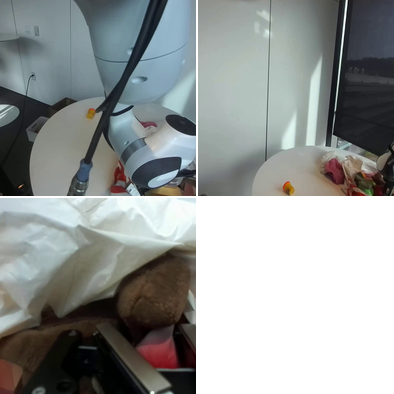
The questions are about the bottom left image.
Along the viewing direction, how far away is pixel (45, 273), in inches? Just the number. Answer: 4.9
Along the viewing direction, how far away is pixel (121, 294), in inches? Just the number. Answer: 5.1
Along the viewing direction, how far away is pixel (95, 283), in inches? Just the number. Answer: 5.0
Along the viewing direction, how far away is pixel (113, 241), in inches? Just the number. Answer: 4.6
